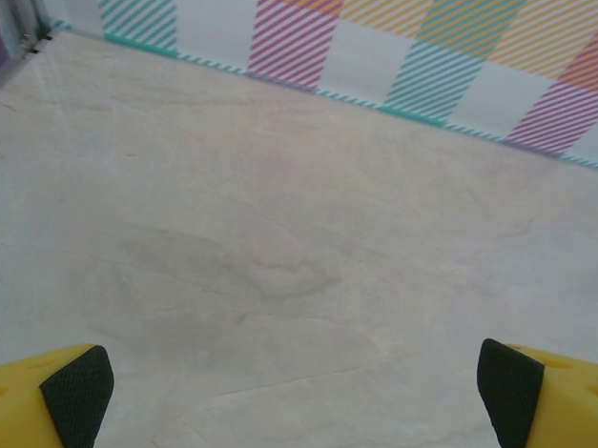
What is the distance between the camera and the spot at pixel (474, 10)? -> approximately 15.2 in
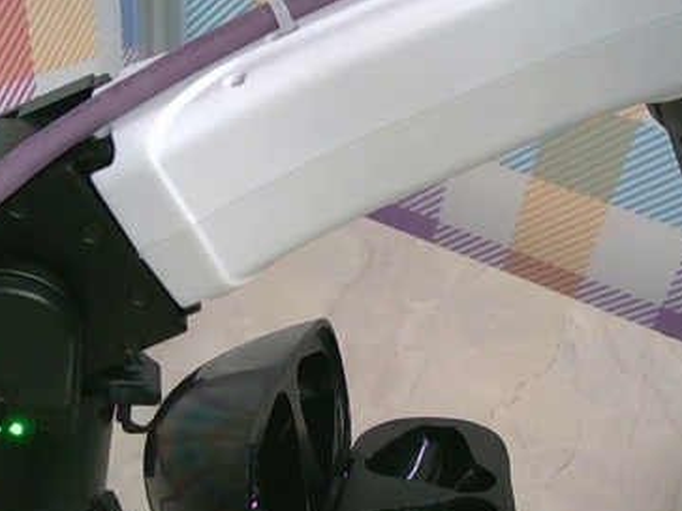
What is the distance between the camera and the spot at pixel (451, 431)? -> approximately 3.6 in
